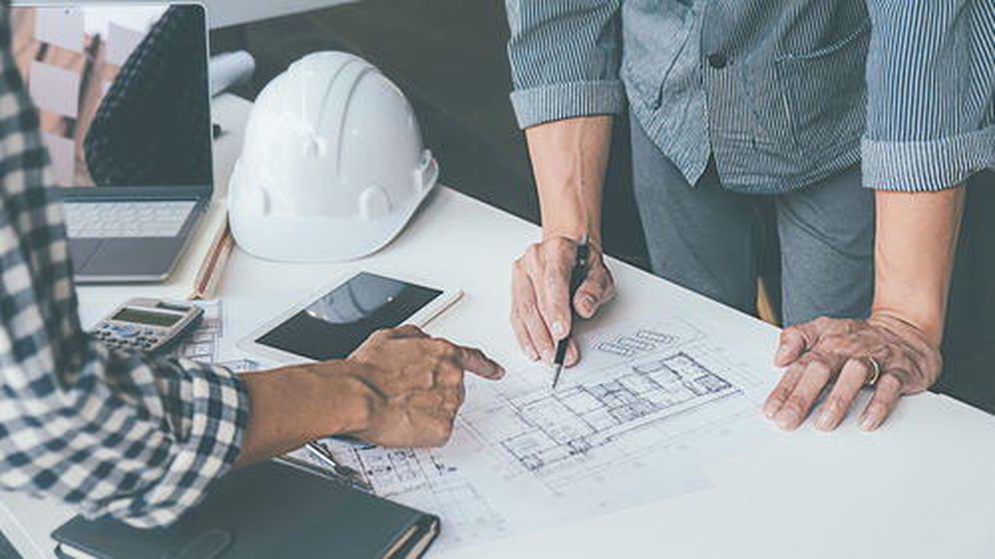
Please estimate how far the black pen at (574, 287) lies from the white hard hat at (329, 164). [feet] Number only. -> 1.0
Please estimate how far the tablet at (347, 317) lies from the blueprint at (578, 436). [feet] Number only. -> 1.0
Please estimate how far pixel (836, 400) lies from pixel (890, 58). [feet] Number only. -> 1.1
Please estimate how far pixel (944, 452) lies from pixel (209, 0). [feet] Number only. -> 3.1
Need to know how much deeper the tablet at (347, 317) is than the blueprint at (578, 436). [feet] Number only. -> 0.7
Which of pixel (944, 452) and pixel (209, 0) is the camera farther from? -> pixel (209, 0)
